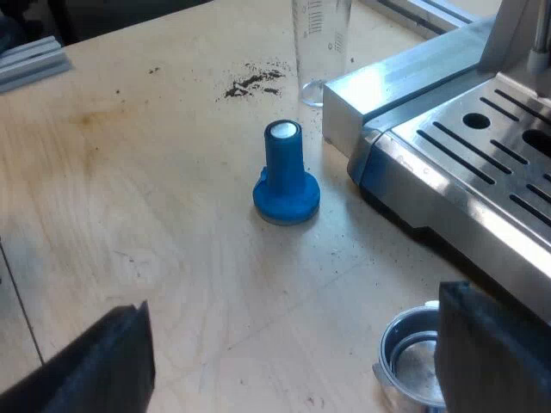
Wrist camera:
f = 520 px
Input: Taking the metal holder at (411, 357) as the closer one, how much farther is the point at (130, 37)?
Output: 288mm
Input: Taking the point at (182, 282) as the closer one, how much farther is the point at (109, 173)?
Output: 77mm
Input: Taking the point at (400, 206) as the closer one, how much farther is the point at (78, 195)?
Output: 56mm
Input: How far from the metal holder at (411, 357) is the point at (156, 56)?
Output: 413mm
Input: Is the point at (156, 56) less than 300mm away from where the picture was taken?
Output: no
